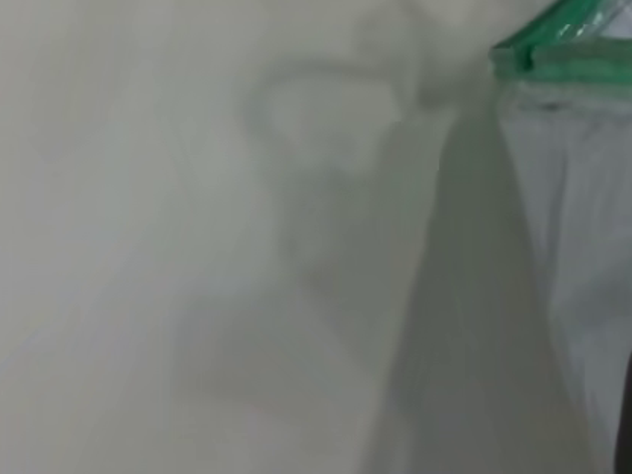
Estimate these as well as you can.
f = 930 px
**From where this photo was taken, how far away is the spot at (529, 392)?**
10.9 inches from the camera.

**What distance is the spot at (485, 347) from the camera at?**
The depth is 11.1 inches.

**I'd like the distance from the camera to the spot at (328, 146).**
12.3 inches or so.

**The spot at (219, 116) vs the spot at (38, 427), which is nearer the lens?**
Should be the spot at (38, 427).

**Give an estimate of the distance between the spot at (263, 120) and the spot at (328, 146).**
Just about 1.0 inches.

**I'd like the distance from the camera to the spot at (172, 70).**
About 12.7 inches from the camera.

**Based on this photo, what's the distance between the spot at (172, 70) and the spot at (38, 427)?**
I'd say 5.0 inches.

**How much distance lies between the spot at (485, 347) and the spot at (219, 116), point to point?**
The distance is about 4.6 inches.

